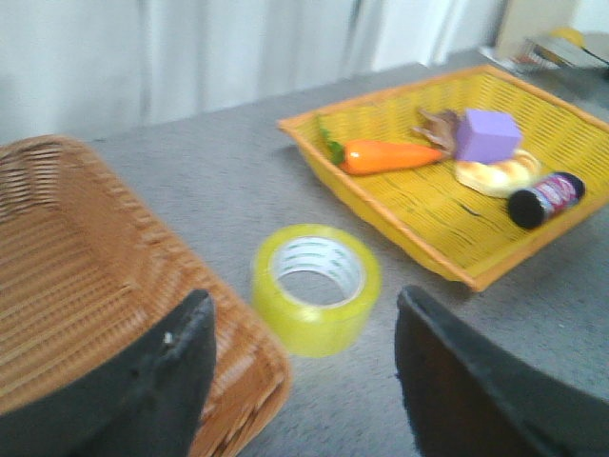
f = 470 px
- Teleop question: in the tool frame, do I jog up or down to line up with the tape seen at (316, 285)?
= down
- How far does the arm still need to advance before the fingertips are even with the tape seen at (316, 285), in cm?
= 30.3
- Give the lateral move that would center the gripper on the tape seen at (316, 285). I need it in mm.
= right by 15
